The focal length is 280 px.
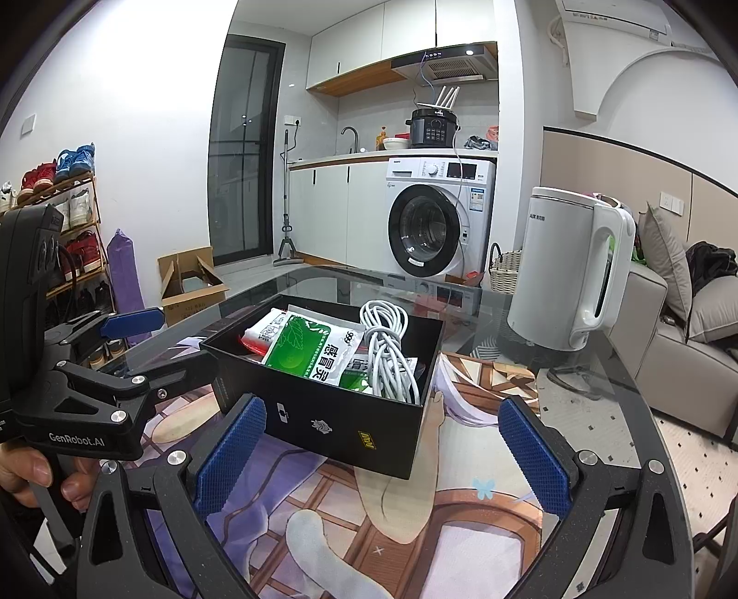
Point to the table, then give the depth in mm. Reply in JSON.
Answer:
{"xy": [600, 396], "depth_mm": 260}

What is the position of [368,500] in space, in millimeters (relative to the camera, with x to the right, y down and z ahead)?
(-9, 120, 161)

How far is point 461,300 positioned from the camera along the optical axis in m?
0.518

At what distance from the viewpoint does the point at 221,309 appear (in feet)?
1.421

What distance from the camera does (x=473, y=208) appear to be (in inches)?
47.98

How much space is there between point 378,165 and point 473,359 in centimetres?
158.4

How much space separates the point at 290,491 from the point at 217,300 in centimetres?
121.1

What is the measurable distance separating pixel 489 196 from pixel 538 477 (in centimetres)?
134.9

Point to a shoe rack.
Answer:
(69, 231)

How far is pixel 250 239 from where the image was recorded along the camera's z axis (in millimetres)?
2170

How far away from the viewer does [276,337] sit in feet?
0.717

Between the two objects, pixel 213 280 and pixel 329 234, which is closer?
pixel 213 280

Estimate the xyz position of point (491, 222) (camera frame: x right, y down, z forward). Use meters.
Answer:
(0.518, -0.462, 1.221)

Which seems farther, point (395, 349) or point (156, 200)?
point (156, 200)

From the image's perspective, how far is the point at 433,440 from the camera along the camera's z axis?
0.697 feet

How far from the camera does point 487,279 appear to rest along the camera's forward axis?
4.194 feet

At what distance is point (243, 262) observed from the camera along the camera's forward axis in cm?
217.0

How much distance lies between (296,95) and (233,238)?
4.705 feet

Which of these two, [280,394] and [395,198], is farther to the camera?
[395,198]
